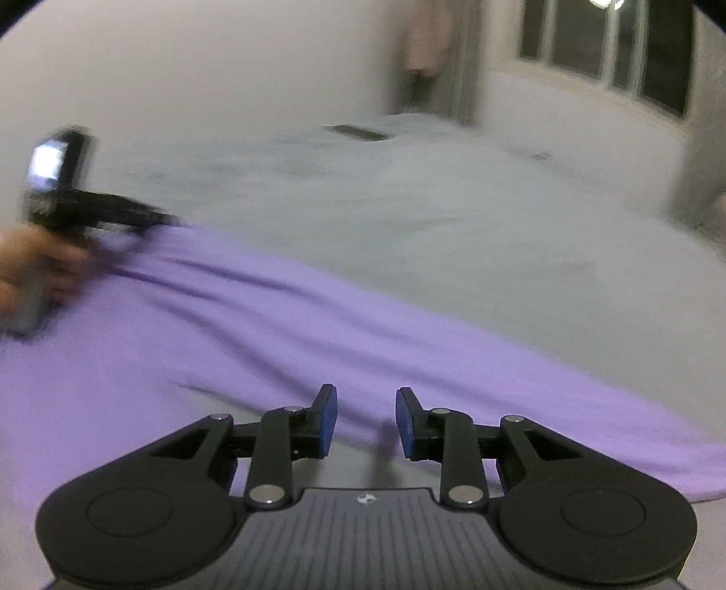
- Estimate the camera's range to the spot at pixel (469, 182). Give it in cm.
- 58.8 centimeters
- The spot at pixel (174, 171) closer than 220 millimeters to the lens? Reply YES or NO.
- NO
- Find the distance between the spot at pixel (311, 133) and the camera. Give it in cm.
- 82.6 centimeters
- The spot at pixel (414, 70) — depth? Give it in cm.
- 164.7 centimeters
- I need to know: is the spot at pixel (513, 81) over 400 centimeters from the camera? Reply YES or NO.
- NO
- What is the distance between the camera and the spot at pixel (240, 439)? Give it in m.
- 0.082 meters
